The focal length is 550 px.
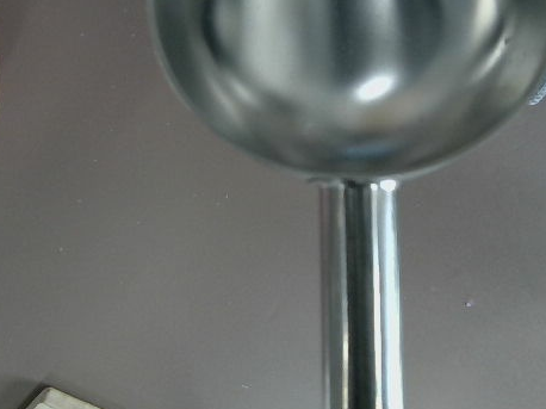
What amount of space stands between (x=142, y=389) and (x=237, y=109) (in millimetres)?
392

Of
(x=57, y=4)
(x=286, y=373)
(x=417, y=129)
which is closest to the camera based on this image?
(x=417, y=129)

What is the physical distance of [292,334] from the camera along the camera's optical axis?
1.448 ft

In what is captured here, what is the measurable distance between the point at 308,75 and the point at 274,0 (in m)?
0.020

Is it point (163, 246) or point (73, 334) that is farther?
point (73, 334)

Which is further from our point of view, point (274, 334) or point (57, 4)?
point (274, 334)

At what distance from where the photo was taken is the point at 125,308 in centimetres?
42.5

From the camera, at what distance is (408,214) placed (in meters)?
0.382

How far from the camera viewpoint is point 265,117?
0.133 metres

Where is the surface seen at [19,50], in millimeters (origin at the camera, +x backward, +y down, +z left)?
(-321, -88, 144)

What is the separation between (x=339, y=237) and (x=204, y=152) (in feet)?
0.835

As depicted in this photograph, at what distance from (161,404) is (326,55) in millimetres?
423

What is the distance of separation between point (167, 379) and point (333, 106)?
389mm

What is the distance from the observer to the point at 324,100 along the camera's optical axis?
12.9cm

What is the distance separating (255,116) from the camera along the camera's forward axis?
13.4 centimetres

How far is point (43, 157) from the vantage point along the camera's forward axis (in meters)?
0.358

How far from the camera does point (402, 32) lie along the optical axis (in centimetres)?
12.9

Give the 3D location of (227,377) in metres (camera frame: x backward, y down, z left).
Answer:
(-0.467, 0.142, 0.037)

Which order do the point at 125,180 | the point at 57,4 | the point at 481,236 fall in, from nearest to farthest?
1. the point at 57,4
2. the point at 125,180
3. the point at 481,236

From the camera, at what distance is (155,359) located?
454 mm

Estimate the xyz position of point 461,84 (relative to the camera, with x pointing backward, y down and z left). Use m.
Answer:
(-0.133, -0.030, -0.047)

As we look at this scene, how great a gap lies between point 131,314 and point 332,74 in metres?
0.342

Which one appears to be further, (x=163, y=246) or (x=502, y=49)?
(x=163, y=246)
